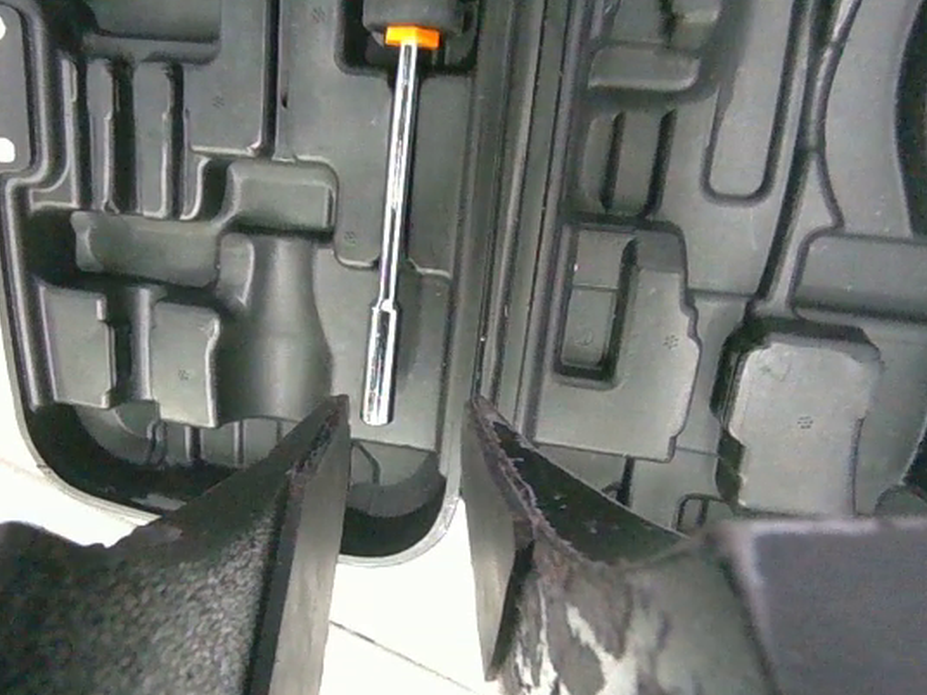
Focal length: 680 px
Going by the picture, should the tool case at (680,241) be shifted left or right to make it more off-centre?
right
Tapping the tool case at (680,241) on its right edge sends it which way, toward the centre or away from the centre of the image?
toward the centre
